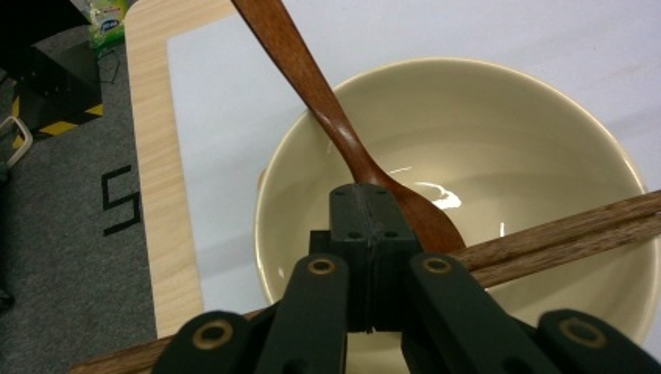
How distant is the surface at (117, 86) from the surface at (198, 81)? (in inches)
Approximately 45.4 in
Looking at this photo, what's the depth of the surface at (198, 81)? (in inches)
Approximately 9.2 in
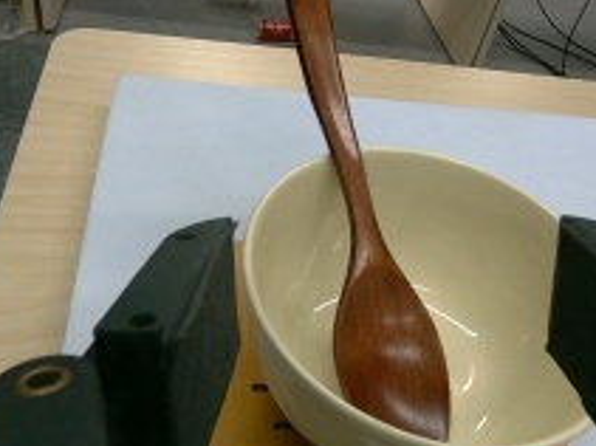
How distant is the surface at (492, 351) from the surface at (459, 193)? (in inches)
Approximately 2.4 in
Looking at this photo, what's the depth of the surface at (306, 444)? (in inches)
Approximately 8.3 in
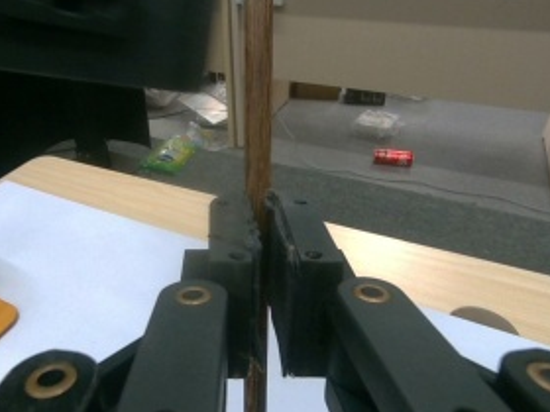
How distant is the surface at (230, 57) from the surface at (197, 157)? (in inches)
Approximately 17.1 in
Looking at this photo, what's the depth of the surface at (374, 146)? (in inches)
Approximately 74.9 in
